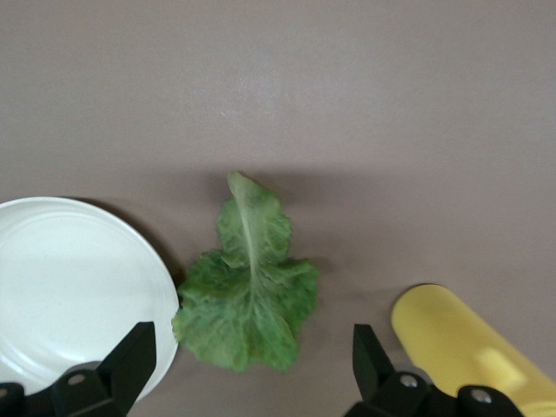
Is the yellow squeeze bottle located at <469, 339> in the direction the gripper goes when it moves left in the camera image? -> no
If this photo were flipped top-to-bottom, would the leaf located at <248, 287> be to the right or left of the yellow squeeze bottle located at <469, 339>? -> left
